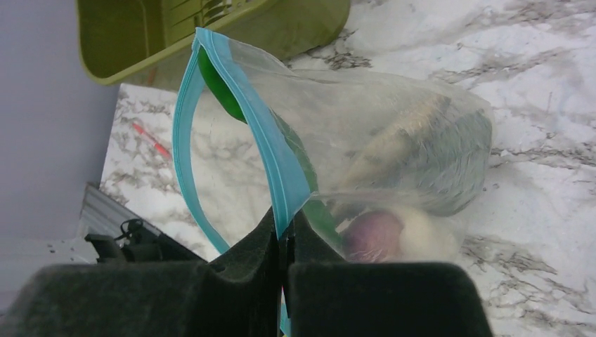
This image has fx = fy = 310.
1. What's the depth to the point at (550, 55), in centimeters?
The camera is 31 centimeters from the point at (550, 55).
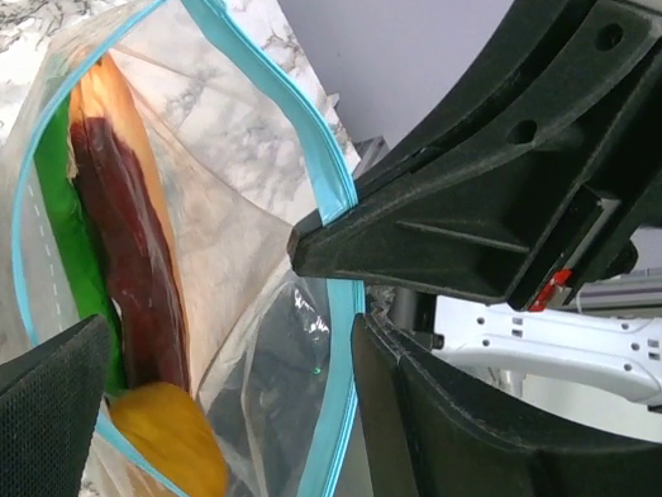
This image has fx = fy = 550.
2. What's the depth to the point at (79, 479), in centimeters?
The camera is 11 centimeters from the point at (79, 479).
